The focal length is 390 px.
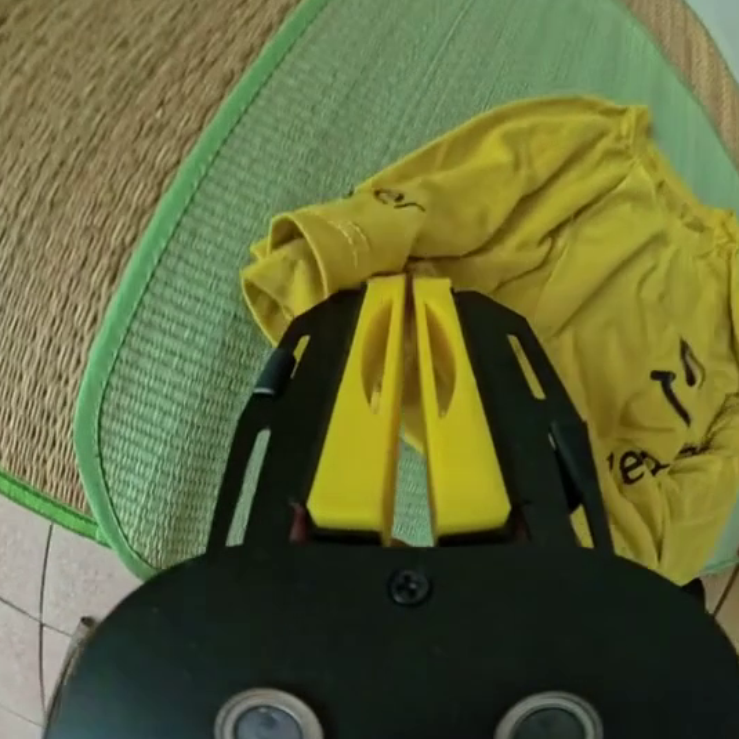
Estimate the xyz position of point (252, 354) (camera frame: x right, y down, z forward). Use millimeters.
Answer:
(-56, -6, 181)

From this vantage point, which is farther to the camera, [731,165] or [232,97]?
[731,165]

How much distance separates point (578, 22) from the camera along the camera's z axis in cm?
22.8

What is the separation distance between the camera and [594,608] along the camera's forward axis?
0.047m

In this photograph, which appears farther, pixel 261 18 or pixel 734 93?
pixel 734 93

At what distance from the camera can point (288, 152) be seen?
0.172 meters

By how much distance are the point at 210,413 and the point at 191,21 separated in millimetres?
203

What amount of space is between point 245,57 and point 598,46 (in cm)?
33.1

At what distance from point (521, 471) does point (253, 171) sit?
0.564 ft

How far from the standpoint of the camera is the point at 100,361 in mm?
155

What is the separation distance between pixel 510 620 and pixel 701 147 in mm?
572

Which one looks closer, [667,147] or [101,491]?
[101,491]

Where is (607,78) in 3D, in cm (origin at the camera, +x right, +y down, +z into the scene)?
(22.0, -26.2, 24.8)

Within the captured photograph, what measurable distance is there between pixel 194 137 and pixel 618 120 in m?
0.326

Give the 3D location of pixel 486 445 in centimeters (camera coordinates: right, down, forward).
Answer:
(2.3, 1.6, 7.5)

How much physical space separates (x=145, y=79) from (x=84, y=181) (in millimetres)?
59

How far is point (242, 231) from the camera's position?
0.170 m

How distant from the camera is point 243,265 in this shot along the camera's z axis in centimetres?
17.2

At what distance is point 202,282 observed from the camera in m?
0.168

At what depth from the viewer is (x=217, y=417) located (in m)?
0.178

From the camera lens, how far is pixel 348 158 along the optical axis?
0.603 ft
